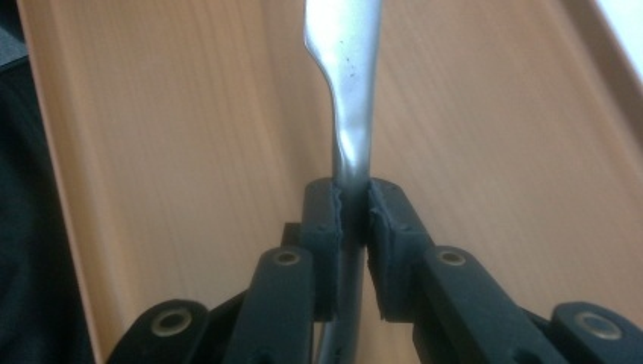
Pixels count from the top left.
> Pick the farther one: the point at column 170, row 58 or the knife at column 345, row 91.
the point at column 170, row 58
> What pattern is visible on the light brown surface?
A fine, streaked wood grain
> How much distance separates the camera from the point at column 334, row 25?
approximately 9.1 centimeters
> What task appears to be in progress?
The gripper appears to be grasping a piece of cutlery over a tray, either to pick it up or to put it down.
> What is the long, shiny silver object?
It is a metal table knife.
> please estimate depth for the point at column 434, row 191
approximately 15.6 centimeters
